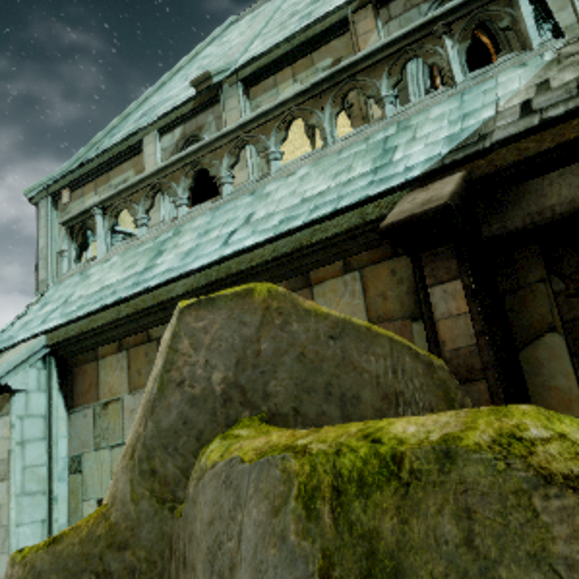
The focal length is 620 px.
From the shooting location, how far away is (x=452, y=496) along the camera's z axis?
8.07ft

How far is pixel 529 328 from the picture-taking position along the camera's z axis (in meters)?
5.50

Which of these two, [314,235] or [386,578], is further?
[314,235]

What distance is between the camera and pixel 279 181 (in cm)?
847

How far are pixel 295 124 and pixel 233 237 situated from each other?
52.8 ft

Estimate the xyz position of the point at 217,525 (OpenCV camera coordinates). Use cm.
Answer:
(-36, 120, 336)

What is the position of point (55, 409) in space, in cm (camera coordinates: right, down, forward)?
(-337, 169, 949)

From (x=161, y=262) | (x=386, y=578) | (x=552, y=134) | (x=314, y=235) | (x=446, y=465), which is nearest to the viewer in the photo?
(x=386, y=578)

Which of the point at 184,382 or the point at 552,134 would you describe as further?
the point at 552,134

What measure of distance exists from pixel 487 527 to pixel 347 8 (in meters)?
10.9

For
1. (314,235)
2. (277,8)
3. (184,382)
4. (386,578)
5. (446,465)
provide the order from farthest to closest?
(277,8) → (314,235) → (184,382) → (446,465) → (386,578)

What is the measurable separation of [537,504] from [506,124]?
14.2 ft

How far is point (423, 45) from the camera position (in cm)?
759

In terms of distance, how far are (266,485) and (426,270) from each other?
3089 mm

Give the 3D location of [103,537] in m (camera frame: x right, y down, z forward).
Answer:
(-1.15, 1.53, 4.16)

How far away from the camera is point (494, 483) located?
7.95 feet

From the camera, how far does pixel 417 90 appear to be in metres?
10.2

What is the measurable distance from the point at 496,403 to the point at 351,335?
137cm

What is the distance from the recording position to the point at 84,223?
11808mm

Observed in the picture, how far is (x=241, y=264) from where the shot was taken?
24.2 feet

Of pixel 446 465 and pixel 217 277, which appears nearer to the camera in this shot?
pixel 446 465

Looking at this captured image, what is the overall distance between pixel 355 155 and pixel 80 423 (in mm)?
5557

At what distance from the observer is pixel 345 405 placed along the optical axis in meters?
4.32
